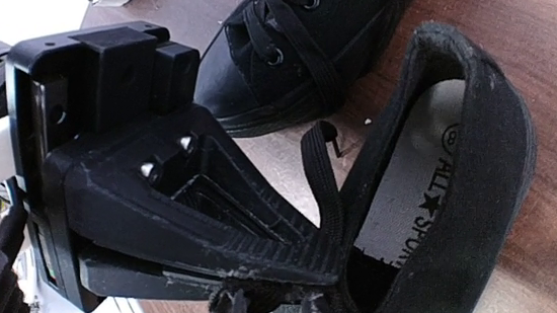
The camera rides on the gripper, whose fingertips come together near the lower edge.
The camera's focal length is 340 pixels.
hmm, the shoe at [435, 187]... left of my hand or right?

Right.

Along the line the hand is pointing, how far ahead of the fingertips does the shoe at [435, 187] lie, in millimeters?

40 millimeters.

